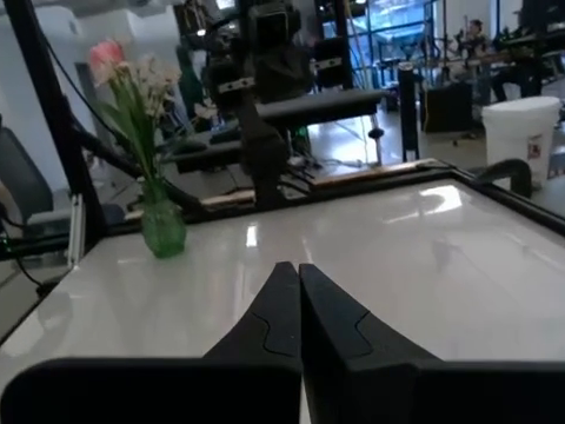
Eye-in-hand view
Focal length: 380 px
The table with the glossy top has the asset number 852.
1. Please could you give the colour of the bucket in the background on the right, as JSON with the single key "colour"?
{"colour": "white"}
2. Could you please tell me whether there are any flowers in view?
Yes, there are.
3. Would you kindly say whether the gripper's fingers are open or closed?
The gripper's fingers are closed together.
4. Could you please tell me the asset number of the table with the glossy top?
The table's asset number is 852.
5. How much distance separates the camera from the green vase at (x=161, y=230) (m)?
Around 0.612 m
